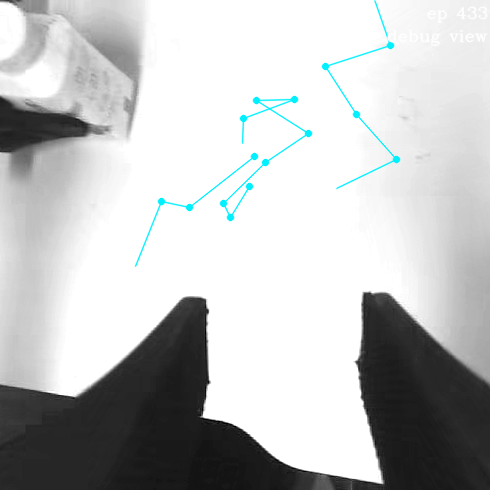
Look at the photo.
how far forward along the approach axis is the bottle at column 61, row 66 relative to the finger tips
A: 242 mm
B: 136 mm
A
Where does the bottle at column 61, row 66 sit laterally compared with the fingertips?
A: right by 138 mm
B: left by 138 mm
B
